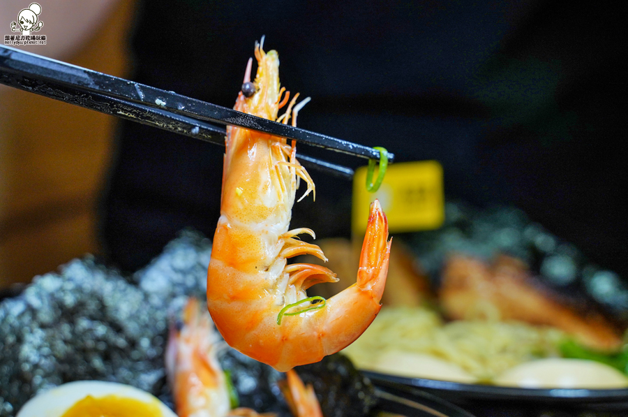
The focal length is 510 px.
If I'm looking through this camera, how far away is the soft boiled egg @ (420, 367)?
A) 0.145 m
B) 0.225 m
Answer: B
